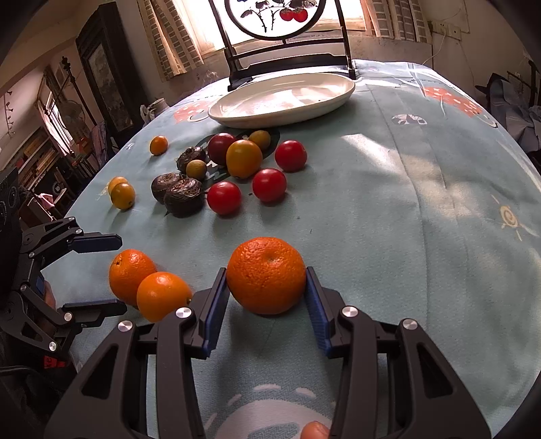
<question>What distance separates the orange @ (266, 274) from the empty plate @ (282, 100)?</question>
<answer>342mm</answer>
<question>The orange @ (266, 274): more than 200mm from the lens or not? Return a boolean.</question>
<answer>false</answer>
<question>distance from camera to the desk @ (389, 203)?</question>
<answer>136mm</answer>
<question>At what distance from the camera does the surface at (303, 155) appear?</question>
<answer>187mm</answer>
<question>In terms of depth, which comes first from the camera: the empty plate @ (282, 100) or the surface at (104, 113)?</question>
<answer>the empty plate @ (282, 100)</answer>
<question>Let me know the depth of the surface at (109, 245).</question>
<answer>156mm</answer>
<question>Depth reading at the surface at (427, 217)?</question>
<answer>116mm</answer>
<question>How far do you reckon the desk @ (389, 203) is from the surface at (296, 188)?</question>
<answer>80mm</answer>
